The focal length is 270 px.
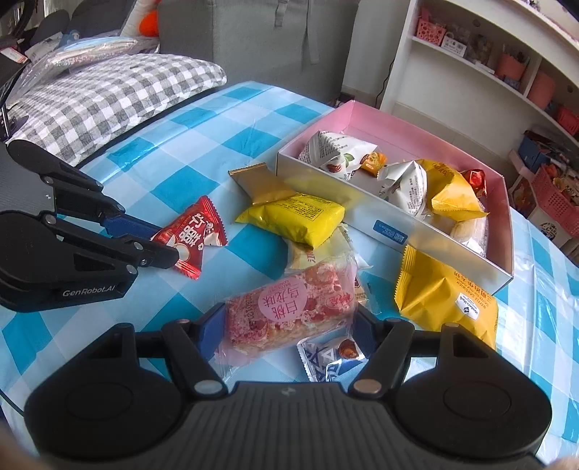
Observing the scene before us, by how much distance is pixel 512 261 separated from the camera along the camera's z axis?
186 mm

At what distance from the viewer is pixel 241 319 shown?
13.1cm

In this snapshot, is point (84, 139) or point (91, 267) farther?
point (84, 139)

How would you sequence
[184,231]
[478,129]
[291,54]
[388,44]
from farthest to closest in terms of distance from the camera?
[478,129]
[388,44]
[291,54]
[184,231]

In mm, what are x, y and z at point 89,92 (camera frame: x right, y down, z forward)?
(-290, -227, 267)

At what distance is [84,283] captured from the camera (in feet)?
0.305

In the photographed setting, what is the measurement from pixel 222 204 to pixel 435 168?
233 mm

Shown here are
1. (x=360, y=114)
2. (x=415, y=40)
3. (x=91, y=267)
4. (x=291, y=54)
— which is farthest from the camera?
(x=415, y=40)

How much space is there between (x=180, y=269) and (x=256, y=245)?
7.0 cm

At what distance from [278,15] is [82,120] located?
481 millimetres

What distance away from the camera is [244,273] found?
216 millimetres

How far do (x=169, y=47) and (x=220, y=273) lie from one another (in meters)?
0.543

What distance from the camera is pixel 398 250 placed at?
0.238 meters

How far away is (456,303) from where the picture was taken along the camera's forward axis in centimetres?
16.4

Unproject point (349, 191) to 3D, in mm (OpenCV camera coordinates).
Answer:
(54, -48, 226)

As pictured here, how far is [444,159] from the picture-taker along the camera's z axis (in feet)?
1.058

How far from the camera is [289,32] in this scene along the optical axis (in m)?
0.530

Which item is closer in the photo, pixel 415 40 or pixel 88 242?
pixel 88 242

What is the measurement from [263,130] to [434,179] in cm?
22.5

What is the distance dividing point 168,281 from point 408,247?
0.205 meters

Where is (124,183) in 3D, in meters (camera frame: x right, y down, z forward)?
(-0.183, -0.070, 0.259)

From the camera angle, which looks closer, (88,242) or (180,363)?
(180,363)

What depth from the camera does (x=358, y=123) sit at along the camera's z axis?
0.366 meters
